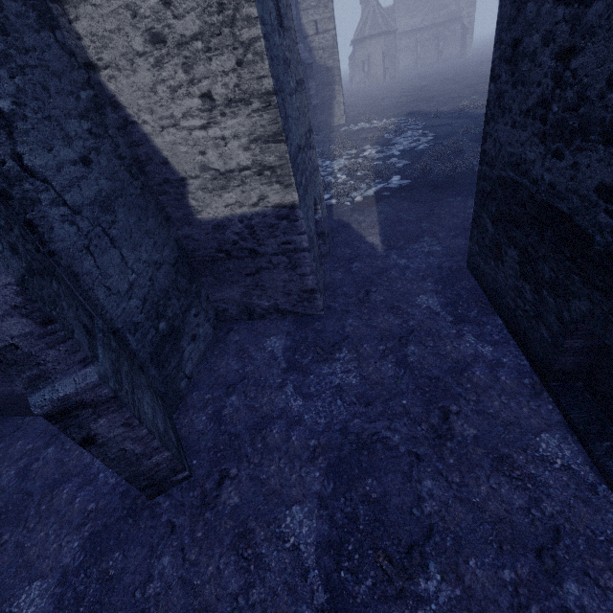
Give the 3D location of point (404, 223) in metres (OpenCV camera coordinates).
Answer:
(3.05, -2.58, 9.53)

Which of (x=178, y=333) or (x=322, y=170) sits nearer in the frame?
(x=178, y=333)

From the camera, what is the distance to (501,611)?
9.34 feet

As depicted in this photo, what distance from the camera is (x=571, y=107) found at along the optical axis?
126 inches

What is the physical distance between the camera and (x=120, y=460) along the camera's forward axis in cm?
372

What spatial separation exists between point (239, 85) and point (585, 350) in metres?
5.80

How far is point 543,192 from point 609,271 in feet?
4.57

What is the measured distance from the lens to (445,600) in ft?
9.77

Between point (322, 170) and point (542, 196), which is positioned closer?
point (542, 196)

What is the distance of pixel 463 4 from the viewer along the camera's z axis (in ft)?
200

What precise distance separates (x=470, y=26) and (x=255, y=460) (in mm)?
91893

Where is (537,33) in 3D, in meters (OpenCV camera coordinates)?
(2.75, -3.25, 3.65)

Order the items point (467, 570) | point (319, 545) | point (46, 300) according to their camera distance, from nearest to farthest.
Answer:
point (46, 300) < point (467, 570) < point (319, 545)

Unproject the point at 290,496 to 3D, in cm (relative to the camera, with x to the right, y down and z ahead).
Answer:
(-21, 248, 400)

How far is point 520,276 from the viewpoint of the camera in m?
4.71

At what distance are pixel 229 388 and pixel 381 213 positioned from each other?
309 inches

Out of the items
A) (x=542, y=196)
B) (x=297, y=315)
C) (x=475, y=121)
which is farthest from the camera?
(x=475, y=121)

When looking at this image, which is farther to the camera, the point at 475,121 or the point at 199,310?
the point at 475,121

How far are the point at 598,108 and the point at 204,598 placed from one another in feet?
20.8

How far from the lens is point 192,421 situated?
5.25 metres

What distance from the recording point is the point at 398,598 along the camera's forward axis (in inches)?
120

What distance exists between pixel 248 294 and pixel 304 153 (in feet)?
10.2

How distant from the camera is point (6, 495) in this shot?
486cm
